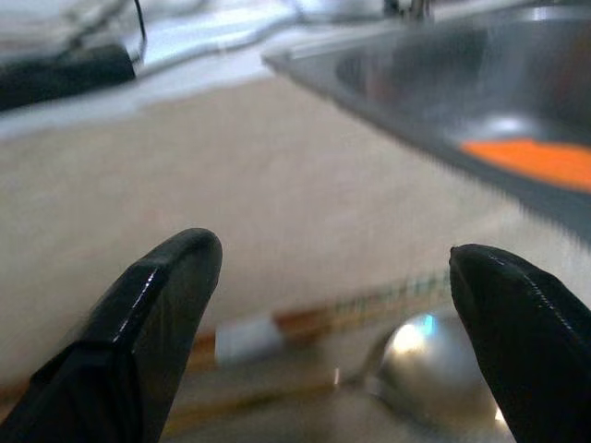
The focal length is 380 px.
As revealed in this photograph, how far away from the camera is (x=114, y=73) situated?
363 mm

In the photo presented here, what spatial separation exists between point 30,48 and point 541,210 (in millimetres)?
453

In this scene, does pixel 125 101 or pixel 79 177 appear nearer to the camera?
pixel 79 177

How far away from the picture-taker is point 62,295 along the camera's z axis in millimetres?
167

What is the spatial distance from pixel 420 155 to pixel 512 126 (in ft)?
1.579

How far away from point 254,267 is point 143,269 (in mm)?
101

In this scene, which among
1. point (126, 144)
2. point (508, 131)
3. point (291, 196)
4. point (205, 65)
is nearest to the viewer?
point (291, 196)

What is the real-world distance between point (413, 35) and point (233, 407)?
1.666ft

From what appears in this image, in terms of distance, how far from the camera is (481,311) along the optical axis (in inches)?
3.36

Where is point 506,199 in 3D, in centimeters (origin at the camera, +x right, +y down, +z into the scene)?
(11.4, -1.5, 20.4)

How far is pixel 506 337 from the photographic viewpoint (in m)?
0.076

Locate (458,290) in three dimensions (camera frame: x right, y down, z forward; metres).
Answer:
(0.041, 0.016, 0.096)

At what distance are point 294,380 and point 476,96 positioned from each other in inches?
23.71

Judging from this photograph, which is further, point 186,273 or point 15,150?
point 15,150

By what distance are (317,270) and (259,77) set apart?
26.3 centimetres

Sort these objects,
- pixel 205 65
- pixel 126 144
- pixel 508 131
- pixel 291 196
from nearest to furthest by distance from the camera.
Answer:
pixel 291 196, pixel 126 144, pixel 205 65, pixel 508 131

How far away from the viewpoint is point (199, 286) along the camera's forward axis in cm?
9.0

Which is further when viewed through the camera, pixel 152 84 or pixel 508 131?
pixel 508 131

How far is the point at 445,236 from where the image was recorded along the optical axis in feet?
0.602

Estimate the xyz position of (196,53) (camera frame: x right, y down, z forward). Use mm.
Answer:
(-120, -200, 426)

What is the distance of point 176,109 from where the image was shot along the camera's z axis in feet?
1.040

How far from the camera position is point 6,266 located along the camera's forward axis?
183mm

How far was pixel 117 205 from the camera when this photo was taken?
0.216 m
